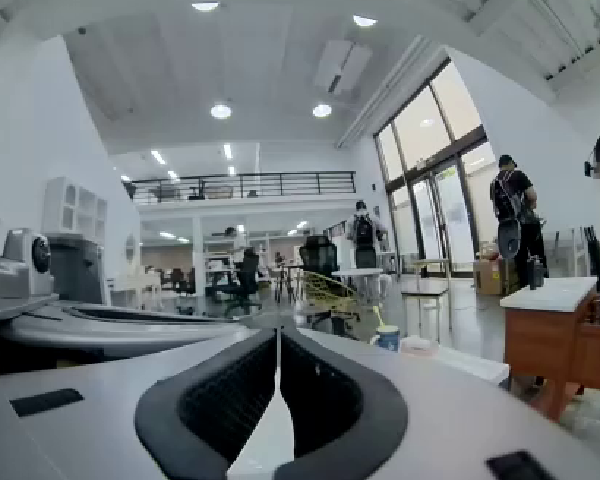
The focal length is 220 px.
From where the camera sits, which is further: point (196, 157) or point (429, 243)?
point (196, 157)

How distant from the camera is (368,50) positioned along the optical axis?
3.455 m

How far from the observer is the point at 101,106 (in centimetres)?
355.7

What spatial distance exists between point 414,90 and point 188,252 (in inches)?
253.16

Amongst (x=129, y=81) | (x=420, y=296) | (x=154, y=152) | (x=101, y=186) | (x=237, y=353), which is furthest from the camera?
(x=154, y=152)

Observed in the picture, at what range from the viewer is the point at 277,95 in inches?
180.73

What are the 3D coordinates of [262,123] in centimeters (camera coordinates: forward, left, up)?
(548.7, 97.7, 317.1)

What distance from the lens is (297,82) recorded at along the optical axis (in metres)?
4.273

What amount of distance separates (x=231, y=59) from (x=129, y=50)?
2.034 m

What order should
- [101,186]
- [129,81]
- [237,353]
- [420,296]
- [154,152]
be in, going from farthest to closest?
1. [154,152]
2. [129,81]
3. [101,186]
4. [420,296]
5. [237,353]

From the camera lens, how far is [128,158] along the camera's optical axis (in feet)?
15.404

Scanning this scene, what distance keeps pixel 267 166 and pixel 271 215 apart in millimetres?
1478

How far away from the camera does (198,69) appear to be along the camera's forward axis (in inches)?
136.13

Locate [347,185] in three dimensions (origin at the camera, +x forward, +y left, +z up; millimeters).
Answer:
(6341, -1411, 1593)

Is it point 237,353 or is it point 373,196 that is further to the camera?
point 373,196

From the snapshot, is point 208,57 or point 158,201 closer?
point 208,57

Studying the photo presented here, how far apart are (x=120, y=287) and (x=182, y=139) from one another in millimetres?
4441

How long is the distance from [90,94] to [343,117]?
6.476 m

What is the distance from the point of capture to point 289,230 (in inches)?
227.81

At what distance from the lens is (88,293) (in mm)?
925

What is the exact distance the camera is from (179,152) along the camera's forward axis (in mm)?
5104

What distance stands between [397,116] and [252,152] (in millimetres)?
3915

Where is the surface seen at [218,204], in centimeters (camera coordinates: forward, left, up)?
(543.7, 210.0, 92.1)
